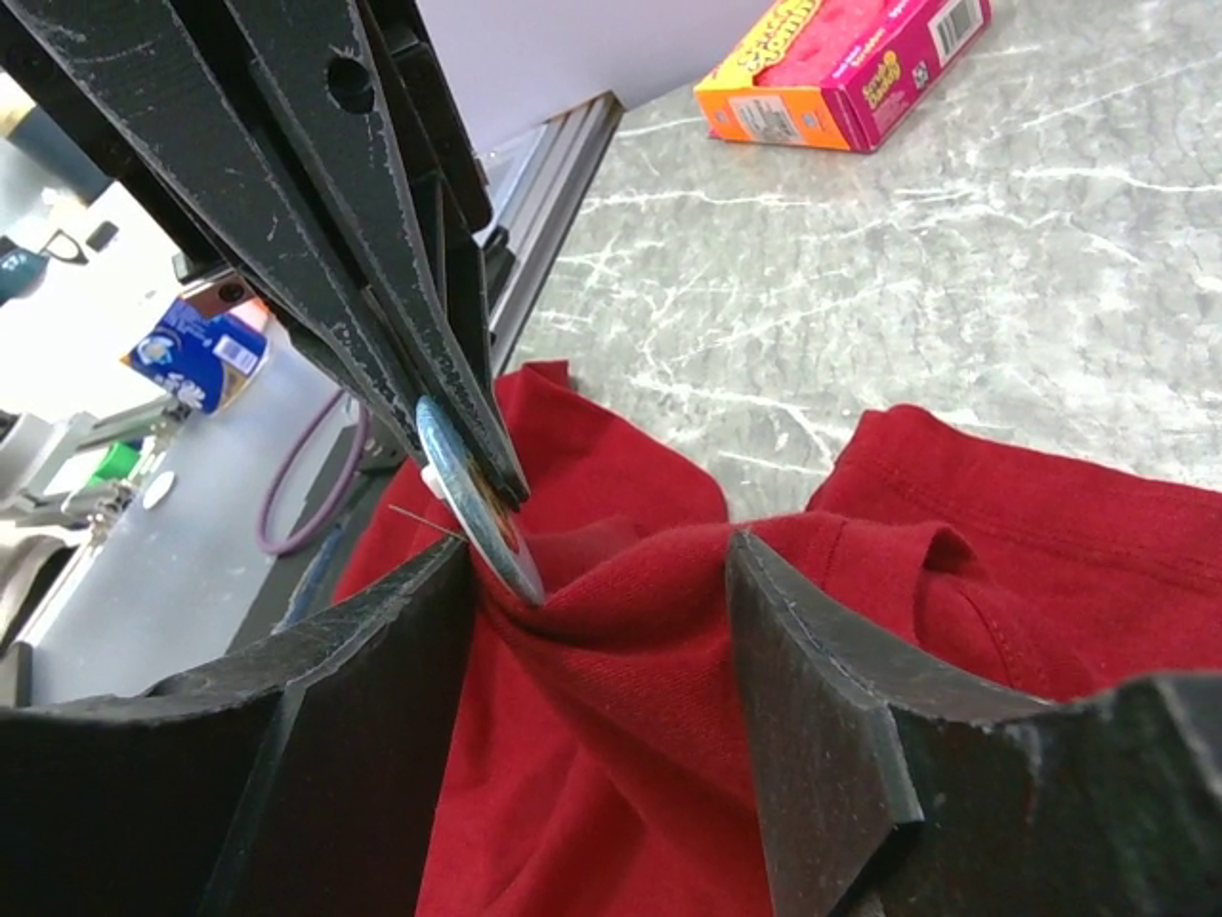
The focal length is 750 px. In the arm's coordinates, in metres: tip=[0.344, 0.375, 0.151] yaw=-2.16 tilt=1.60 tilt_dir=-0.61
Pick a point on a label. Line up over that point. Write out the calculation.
Label: at (766, 119)
Where the gripper would land: (624, 569)
Offset right in the image ≈ 0.035 m
Offset up in the image ≈ 0.354 m
Image right, in the arm's axes = (cos(yaw), sin(yaw)) = (cos(-2.16), sin(-2.16)) = (-0.556, -0.831)
Image up, in the arm's axes = (-sin(yaw), cos(yaw)) = (0.831, -0.556)
Move = offset right * image right + offset up * image up = 0.035 * (-0.556, -0.831) + 0.354 * (0.831, -0.556) = (0.275, -0.226) m
New position = tip + move = (0.344, 0.375) + (0.275, -0.226) = (0.619, 0.149) m
Distance to move = sqrt(0.275^2 + (-0.226)^2) = 0.356 m
Lined up already (within 0.02 m)? 0.356 >= 0.02, so no
